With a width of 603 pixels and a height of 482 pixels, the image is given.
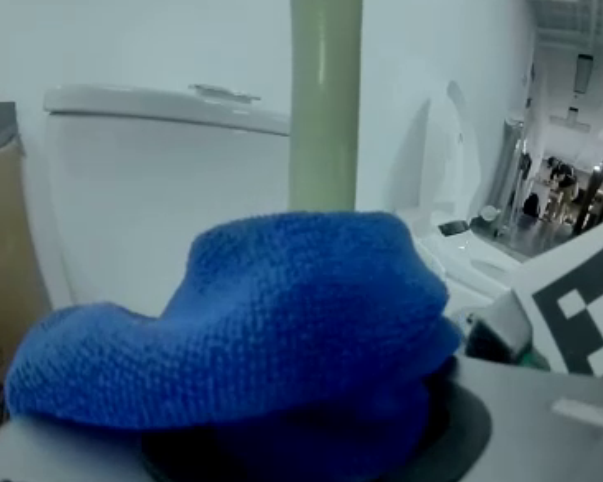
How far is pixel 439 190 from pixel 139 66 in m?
0.97

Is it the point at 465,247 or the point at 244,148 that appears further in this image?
the point at 465,247

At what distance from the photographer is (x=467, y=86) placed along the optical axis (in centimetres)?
96.5

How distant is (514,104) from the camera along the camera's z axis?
66.44 inches

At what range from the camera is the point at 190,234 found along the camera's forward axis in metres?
0.28

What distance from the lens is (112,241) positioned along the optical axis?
8.84 inches

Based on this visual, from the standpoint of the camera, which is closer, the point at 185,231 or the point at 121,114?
the point at 121,114

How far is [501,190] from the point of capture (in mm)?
1926

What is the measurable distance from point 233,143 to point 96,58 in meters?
0.30

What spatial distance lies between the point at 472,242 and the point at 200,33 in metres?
1.09

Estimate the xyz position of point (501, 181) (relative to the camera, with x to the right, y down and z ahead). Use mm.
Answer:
(1944, -535, 1972)

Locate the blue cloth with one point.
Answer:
[249,319]

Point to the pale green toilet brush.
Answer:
(327, 60)

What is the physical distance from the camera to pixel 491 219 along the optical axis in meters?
1.79

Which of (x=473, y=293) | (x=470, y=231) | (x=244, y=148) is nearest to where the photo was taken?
(x=244, y=148)

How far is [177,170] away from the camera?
0.765ft

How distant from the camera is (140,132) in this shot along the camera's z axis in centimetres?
19.5

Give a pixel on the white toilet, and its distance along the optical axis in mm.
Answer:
(152,183), 225 mm

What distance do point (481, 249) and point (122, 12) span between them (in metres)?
1.26

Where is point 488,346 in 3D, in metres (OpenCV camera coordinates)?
(0.086, 0.051, 0.097)
